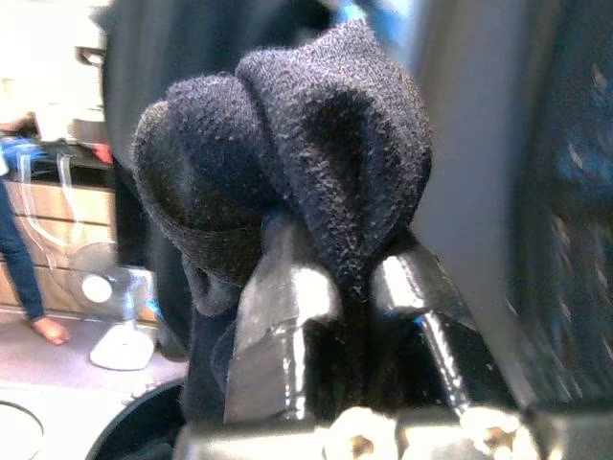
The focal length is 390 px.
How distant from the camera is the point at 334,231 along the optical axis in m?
0.062

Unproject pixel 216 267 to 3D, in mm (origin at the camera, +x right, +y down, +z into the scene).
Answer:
(-25, 11, 107)

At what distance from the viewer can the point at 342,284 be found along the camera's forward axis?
2.44 inches

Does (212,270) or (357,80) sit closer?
(357,80)

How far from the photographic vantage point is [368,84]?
66 millimetres

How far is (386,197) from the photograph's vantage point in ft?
0.208

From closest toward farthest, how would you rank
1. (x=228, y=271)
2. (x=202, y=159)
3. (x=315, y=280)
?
1. (x=315, y=280)
2. (x=202, y=159)
3. (x=228, y=271)

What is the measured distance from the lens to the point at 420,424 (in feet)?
0.198

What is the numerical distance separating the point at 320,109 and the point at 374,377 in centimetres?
4.5

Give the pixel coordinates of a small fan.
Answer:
(105,312)

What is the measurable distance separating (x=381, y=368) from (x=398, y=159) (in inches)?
1.35

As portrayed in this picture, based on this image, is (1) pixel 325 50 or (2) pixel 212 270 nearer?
(1) pixel 325 50

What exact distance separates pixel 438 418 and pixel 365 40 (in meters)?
0.070

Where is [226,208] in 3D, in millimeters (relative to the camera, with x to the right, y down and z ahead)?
(-19, -4, 92)

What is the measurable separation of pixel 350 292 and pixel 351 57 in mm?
43

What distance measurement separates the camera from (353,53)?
7.4 centimetres

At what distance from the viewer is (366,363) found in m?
0.066

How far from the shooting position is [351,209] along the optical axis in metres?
0.064
